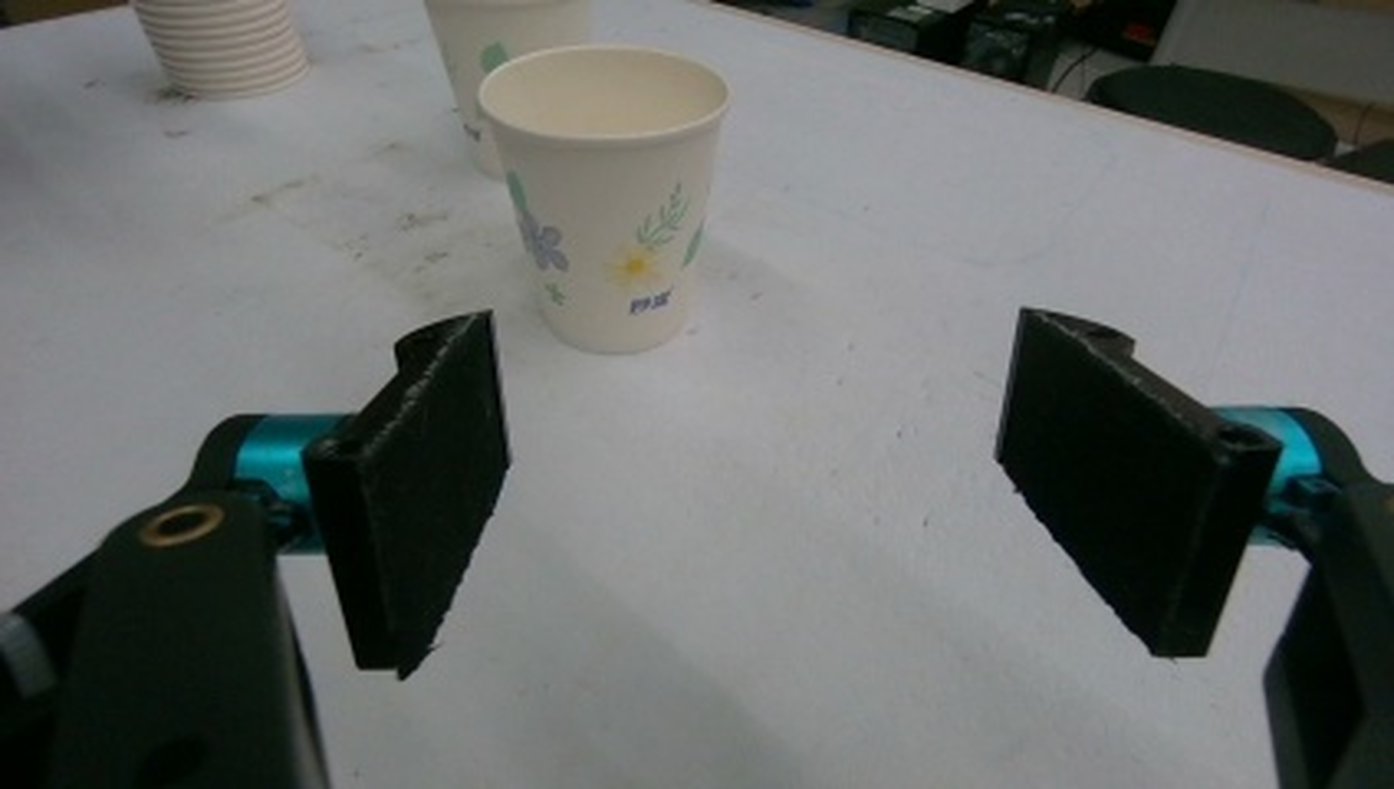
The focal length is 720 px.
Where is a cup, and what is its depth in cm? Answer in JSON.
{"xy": [603, 113], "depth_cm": 23.9}
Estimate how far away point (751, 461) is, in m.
0.21
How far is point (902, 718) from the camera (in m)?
0.16
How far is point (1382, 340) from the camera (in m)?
0.26
